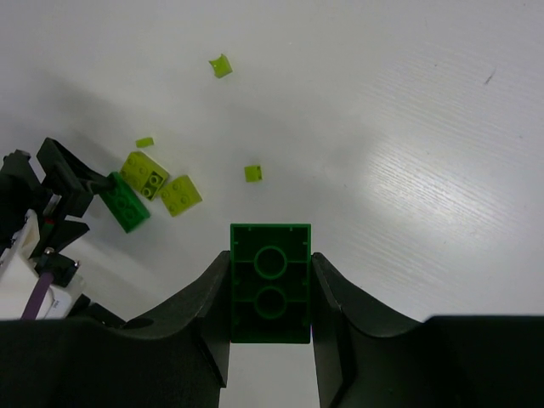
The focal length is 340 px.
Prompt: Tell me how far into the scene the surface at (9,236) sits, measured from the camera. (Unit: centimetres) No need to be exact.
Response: It's 25 cm away.

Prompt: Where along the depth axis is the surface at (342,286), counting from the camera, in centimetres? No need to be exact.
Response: 10 cm.

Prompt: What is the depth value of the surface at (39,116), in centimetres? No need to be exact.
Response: The camera is 39 cm from the surface at (39,116).

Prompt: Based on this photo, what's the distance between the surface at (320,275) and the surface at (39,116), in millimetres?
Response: ~422 mm

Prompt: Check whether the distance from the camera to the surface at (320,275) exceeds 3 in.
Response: yes

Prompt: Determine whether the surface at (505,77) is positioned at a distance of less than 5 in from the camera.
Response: no

